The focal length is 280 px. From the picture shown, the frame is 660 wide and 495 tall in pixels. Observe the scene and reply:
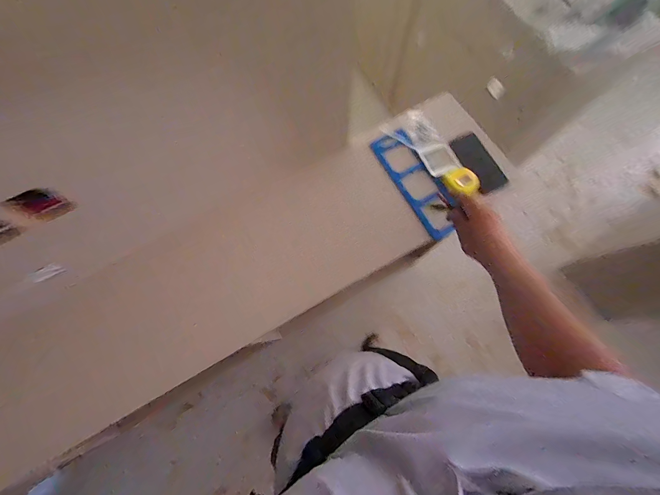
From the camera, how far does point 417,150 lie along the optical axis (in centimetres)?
70.8

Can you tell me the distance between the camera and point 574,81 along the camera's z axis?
52.0 cm

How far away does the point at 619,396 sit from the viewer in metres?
0.270

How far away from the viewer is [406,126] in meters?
0.730

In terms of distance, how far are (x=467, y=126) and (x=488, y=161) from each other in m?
0.132

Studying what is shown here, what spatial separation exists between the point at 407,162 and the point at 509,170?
29.3 cm

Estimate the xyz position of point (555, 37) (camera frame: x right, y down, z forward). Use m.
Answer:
(0.517, -0.481, 0.639)

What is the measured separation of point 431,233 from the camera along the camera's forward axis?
664 mm

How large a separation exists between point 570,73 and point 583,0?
129mm

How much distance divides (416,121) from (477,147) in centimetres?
16.8

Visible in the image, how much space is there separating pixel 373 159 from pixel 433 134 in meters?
0.169

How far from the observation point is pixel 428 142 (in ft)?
2.364

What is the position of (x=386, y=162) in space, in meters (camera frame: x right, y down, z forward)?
(0.140, -0.213, 0.697)

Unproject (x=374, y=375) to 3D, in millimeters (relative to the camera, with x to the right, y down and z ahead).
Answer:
(62, 177, 386)

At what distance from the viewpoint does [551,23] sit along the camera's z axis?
615mm

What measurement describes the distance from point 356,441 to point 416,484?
0.080 metres

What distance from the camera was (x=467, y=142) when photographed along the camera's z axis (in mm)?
722

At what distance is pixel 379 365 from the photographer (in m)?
0.411
